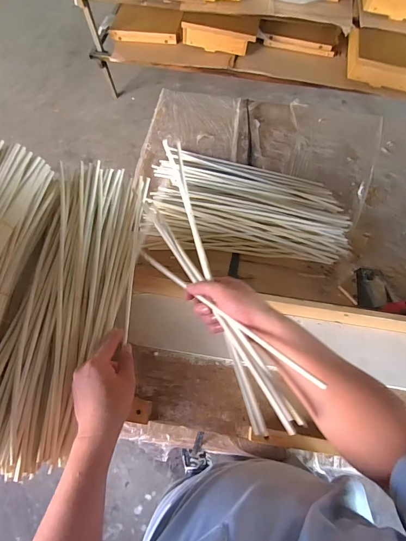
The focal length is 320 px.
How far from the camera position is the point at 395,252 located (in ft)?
2.619

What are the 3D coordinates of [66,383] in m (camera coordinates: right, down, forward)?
(-0.202, 0.168, 0.471)

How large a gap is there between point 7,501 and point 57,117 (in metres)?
2.105

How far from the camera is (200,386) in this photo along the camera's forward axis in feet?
1.787

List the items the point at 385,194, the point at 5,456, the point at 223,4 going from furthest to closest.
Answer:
1. the point at 223,4
2. the point at 385,194
3. the point at 5,456

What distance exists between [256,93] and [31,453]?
2296 millimetres

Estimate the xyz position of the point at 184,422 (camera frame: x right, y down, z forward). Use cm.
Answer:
(-3.1, 24.8, 51.7)

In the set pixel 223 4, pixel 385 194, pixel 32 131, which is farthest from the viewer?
pixel 32 131

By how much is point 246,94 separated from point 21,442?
2262 mm

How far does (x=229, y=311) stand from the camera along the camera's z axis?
430 mm

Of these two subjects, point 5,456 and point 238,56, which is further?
point 238,56

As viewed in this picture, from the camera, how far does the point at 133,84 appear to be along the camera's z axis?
2.271 metres

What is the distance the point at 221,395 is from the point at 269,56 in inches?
75.27

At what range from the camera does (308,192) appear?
2.765 ft

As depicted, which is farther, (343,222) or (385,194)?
(385,194)

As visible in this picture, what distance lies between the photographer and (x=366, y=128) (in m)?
0.984

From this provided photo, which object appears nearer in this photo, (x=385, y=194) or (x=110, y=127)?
(x=385, y=194)

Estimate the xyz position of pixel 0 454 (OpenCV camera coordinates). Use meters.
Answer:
(-0.267, 0.242, 0.418)

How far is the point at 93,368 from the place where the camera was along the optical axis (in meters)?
0.413

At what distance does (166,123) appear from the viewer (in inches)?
38.56

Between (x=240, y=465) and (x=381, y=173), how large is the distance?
0.848 meters

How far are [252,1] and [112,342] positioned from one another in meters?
1.693

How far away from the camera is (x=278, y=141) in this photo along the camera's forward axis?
0.952m
